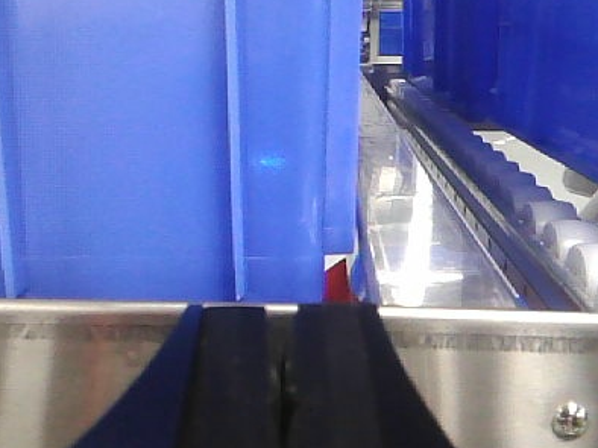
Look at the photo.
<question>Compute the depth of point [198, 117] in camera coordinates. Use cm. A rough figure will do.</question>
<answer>22 cm.</answer>
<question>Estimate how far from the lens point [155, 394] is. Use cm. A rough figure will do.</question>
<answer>9 cm.</answer>
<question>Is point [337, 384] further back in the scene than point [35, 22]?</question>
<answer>No.</answer>
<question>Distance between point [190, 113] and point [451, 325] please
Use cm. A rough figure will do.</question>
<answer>10 cm.</answer>
